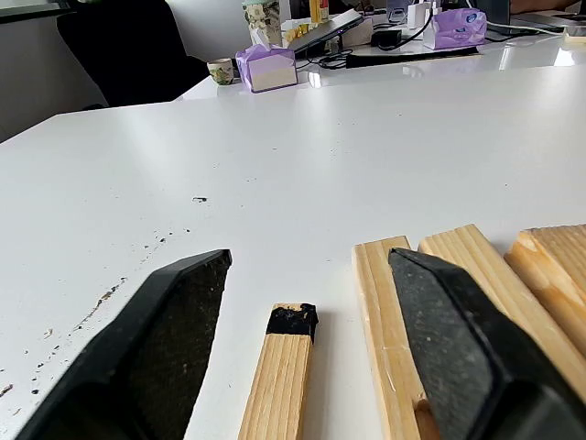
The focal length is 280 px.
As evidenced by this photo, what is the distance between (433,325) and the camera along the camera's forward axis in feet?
0.22

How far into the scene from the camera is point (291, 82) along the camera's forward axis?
1.846 feet

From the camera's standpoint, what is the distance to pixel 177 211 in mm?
270

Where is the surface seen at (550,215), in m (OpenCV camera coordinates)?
(0.185, -0.017, 0.205)

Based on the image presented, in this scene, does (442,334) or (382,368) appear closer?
(442,334)

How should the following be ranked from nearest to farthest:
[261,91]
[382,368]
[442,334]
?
[442,334], [382,368], [261,91]

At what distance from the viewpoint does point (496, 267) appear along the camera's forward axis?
14.2cm

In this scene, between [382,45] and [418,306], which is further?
[382,45]

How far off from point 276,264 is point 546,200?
218mm

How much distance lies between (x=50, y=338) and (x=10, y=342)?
0.03m

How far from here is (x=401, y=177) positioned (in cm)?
27.2

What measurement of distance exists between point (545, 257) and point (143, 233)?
0.29 meters

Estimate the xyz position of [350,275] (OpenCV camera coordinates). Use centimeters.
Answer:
(3.3, 2.5, 18.6)

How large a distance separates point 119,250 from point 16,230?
13.6 cm

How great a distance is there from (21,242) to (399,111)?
47.1 centimetres

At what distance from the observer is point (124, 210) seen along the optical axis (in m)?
0.28

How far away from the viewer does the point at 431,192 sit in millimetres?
245

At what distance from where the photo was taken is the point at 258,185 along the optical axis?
0.29 meters

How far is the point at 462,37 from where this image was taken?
0.58 m

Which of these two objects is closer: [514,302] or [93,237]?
[514,302]

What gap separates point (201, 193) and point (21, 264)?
0.16m

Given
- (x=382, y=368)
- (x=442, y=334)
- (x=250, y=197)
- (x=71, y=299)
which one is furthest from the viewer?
(x=250, y=197)

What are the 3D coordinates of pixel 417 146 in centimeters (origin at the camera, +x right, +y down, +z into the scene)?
(13.4, -10.5, 31.8)
